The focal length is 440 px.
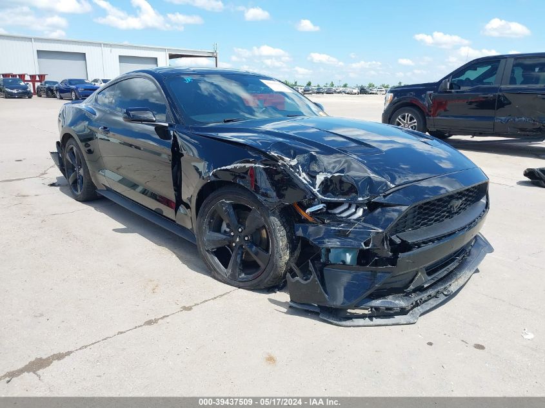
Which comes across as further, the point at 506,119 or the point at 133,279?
the point at 506,119

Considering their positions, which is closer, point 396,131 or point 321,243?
point 321,243

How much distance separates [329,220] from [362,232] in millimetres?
207

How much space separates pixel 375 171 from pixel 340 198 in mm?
286

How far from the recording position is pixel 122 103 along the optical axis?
4473 mm

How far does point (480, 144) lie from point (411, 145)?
8.27 m

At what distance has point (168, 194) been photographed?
3574mm

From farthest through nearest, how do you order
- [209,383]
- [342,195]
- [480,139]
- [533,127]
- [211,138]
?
1. [480,139]
2. [533,127]
3. [211,138]
4. [342,195]
5. [209,383]

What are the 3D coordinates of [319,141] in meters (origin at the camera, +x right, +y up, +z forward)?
(0.31, 0.42, 2.91)

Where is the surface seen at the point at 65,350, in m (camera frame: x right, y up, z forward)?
(-1.15, -0.82, 2.42)

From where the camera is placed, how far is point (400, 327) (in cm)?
267

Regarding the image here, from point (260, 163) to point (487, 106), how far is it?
7540 millimetres

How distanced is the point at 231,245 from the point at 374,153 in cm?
119

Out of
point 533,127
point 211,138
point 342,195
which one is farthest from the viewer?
point 533,127

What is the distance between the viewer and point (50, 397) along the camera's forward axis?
2.06 meters

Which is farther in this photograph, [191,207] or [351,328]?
[191,207]

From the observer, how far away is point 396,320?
2582 mm

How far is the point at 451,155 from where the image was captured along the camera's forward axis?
3.28 metres

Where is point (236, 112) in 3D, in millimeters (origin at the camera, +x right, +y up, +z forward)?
(-308, 780, 3713)

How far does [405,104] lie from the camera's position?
10109 millimetres

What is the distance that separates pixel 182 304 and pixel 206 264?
431mm

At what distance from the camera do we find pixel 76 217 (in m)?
4.82

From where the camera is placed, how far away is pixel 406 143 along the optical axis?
10.6 ft
